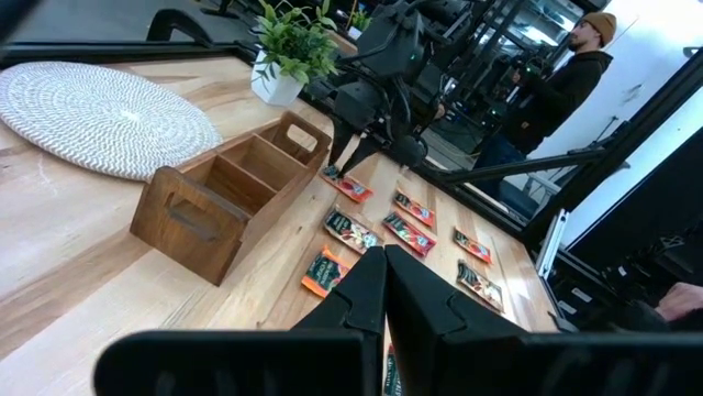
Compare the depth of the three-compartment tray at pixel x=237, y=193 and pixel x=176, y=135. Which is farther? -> Pixel x=176, y=135
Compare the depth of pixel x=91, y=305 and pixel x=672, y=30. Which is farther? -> Pixel x=672, y=30
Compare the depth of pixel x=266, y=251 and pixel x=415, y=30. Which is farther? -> Pixel x=415, y=30
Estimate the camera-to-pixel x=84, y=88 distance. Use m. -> 0.355 m
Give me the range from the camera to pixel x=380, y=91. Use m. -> 0.424 m
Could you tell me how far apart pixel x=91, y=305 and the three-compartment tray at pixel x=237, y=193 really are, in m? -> 0.143 m
